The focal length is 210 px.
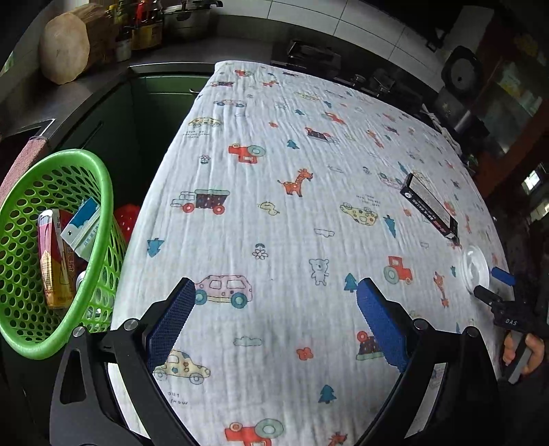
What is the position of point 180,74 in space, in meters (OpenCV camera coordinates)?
(-0.282, -0.433, 0.467)

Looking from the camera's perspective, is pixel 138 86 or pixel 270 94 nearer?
pixel 270 94

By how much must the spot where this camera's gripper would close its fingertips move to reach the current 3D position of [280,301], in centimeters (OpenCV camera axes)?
(0.3, 3.1, 3.6)

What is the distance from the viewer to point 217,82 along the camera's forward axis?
34.3 cm

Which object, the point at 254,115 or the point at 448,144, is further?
the point at 448,144

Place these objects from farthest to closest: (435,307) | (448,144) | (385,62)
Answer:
(385,62) → (448,144) → (435,307)

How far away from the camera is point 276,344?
0.15 meters

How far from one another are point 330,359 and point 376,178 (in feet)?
0.81

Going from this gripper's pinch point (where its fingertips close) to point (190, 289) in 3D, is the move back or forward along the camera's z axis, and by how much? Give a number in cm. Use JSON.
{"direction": "back", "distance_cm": 2.2}

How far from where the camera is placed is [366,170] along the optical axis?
28.7cm

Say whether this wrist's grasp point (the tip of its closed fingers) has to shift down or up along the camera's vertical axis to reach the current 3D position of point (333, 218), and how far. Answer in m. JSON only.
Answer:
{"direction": "up", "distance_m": 0.038}

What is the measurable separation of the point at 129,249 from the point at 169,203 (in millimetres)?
60

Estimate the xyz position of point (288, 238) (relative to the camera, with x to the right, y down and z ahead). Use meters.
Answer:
(0.011, 0.016, 0.199)

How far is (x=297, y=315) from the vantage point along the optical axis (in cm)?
16.3

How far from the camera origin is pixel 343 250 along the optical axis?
0.21 metres

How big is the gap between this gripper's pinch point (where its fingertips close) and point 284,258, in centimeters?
5.7

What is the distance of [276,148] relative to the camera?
0.864 feet

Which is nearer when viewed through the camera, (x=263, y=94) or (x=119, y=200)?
(x=263, y=94)

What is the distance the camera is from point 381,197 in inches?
10.36

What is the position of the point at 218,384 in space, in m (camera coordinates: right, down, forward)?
(-0.043, 0.121, 0.119)

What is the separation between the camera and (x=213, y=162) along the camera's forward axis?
226 millimetres

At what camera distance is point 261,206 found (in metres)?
0.21

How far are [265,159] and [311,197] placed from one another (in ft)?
0.24

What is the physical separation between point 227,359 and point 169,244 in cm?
10.7

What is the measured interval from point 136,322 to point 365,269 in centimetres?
20.1

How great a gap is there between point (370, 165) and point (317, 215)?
5.82 inches

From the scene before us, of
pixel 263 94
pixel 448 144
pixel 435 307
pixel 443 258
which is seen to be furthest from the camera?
pixel 448 144
